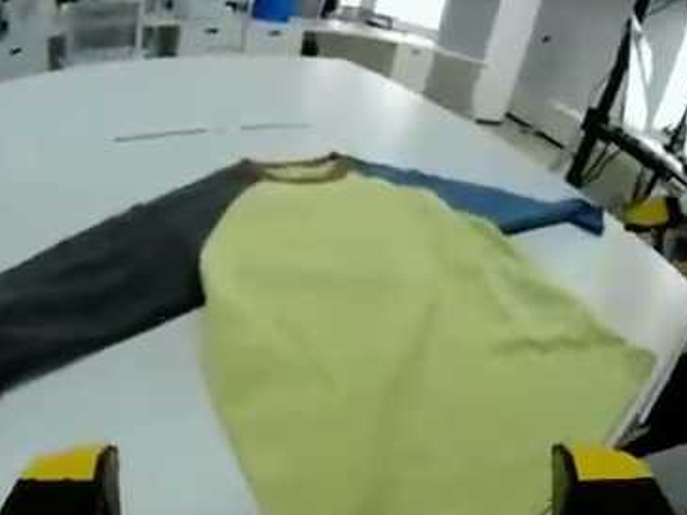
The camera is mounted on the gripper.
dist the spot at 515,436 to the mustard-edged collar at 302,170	356 mm
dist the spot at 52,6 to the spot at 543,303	2584 mm
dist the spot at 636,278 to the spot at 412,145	402 mm
